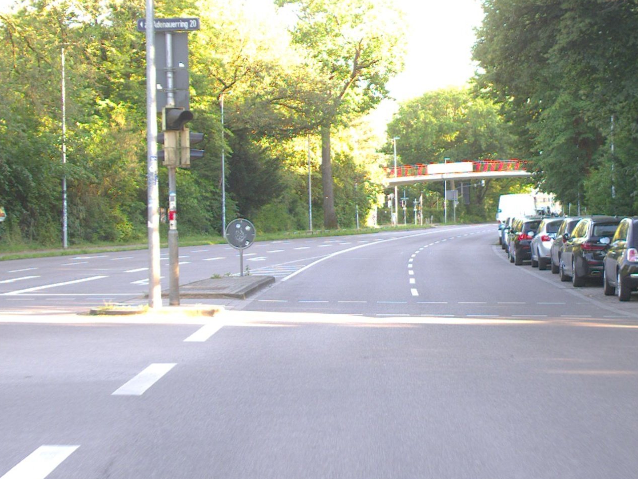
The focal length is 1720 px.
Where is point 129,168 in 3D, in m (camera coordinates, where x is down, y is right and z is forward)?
(-3.25, -8.75, 79.50)

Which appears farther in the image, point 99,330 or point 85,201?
point 85,201

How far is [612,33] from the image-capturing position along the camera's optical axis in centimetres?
5653

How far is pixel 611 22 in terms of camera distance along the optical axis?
57.0 meters

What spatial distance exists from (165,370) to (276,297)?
13.2 metres

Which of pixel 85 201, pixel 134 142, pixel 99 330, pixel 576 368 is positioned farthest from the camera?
pixel 134 142

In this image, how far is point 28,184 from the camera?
220 feet

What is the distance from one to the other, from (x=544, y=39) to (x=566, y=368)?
3837 cm

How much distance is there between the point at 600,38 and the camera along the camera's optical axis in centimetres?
5365

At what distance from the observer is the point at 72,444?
450 inches

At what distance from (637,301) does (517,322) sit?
5.67 m

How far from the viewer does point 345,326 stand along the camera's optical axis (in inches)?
895

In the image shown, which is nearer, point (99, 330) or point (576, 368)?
point (576, 368)

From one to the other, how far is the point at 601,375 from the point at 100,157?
59741 mm

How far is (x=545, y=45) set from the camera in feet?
176

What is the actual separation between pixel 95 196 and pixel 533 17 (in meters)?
28.2

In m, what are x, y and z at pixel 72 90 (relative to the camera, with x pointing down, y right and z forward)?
(-5.72, -9.52, 66.64)

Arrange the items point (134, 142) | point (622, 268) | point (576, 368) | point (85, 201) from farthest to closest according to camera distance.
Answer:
point (134, 142)
point (85, 201)
point (622, 268)
point (576, 368)

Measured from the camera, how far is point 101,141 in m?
74.5

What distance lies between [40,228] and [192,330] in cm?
5053

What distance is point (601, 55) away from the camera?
53.0m

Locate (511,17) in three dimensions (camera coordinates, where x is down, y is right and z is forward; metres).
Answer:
(-6.93, 6.06, 54.00)

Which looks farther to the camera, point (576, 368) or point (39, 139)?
point (39, 139)
